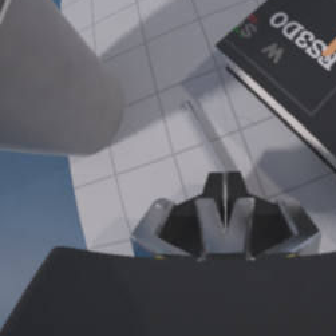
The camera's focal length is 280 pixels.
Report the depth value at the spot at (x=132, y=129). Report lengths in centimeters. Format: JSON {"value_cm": 15.8}
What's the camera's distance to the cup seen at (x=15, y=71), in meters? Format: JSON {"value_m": 0.080}
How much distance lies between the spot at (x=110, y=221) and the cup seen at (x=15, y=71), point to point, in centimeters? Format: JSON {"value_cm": 9.9}
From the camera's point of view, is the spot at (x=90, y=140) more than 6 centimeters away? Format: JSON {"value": true}
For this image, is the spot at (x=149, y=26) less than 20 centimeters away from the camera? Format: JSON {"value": true}
